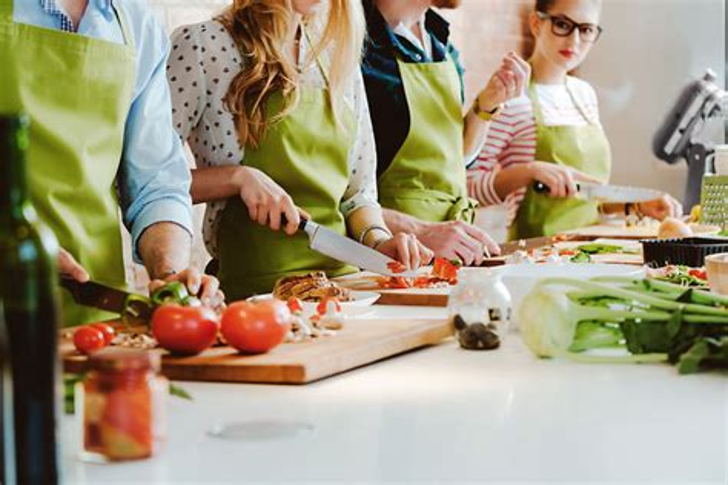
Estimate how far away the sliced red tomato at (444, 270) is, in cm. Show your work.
Edge pixels: (432, 265), (457, 273)
Physical size ≈ 5.4 cm
Size in pixels = √((457 - 432)² + (273 - 265)²) = 26 px
Focal length ≈ 1220 px
Distance = focal length · physical size / size in pixels = 1220 · 5.4 / 26 = 253.4 cm
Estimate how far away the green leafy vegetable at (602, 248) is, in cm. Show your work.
Edge pixels: (577, 248), (622, 248)
Physical size ≈ 11.6 cm
Size in pixels = 622 - 577 = 45 px
Distance = focal length · physical size / size in pixels = 1220 · 11.6 / 45 = 314.5 cm
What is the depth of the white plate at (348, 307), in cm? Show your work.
Edge pixels: (250, 298), (379, 298)
Physical size ≈ 22.0 cm
Size in pixels = 379 - 250 = 129 px
Distance = focal length · physical size / size in pixels = 1220 · 22.0 / 129 = 208.1 cm
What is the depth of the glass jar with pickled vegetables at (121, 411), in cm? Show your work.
Edge pixels: (118, 347), (118, 461)
Physical size ≈ 10.4 cm
Size in pixels = 461 - 347 = 114 px
Distance = focal length · physical size / size in pixels = 1220 · 10.4 / 114 = 111.3 cm
